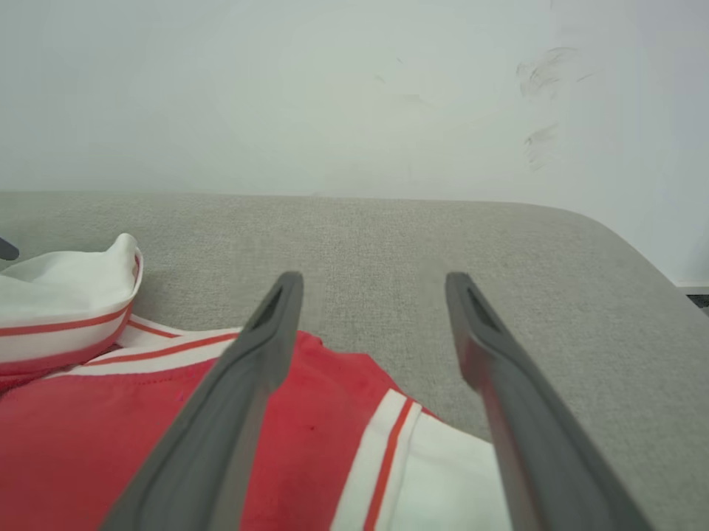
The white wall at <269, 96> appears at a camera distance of 51.0 cm.
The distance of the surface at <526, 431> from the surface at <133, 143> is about 63.9 cm.
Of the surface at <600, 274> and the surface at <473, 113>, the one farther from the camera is the surface at <473, 113>.
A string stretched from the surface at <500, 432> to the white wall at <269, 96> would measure 53.8 cm.
